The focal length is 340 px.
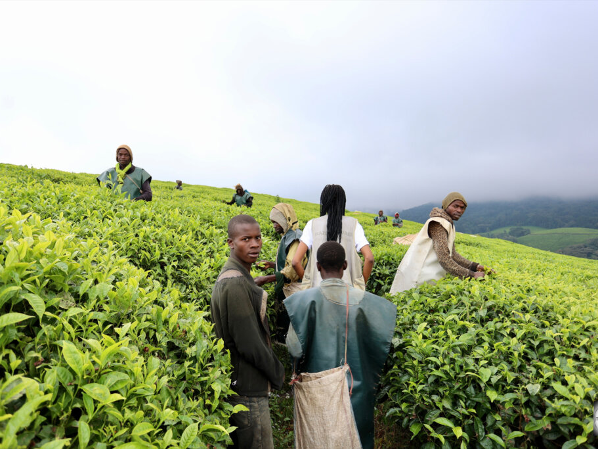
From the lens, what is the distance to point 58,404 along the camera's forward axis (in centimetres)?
142

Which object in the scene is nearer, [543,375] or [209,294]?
[543,375]

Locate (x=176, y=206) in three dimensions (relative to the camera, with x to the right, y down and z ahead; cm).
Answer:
(-266, -40, 745)

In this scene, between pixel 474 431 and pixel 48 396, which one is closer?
pixel 48 396

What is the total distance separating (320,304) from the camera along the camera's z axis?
315 centimetres

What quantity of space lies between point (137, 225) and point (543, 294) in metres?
5.35

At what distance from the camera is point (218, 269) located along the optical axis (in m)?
4.55

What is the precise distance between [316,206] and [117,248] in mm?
31858

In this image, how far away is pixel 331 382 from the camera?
2860 millimetres

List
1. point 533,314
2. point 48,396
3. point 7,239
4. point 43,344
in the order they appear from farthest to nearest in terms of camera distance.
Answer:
point 533,314
point 7,239
point 43,344
point 48,396

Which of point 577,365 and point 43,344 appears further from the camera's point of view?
point 577,365

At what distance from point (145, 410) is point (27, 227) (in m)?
1.54

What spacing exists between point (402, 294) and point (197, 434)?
3.03 m

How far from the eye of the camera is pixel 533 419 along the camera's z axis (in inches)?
97.4

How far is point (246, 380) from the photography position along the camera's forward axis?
267 centimetres

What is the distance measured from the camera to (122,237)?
425 cm

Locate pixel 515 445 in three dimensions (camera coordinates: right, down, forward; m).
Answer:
(1.61, 1.65, 2.55)

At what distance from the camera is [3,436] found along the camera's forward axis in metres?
1.18

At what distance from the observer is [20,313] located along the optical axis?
5.07 feet

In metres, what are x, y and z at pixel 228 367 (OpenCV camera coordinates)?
(-0.51, 1.04, 2.49)

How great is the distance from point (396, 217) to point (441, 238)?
26382mm

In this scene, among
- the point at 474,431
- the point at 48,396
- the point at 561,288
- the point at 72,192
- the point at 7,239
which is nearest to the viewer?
the point at 48,396

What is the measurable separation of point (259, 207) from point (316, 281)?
10.5 metres
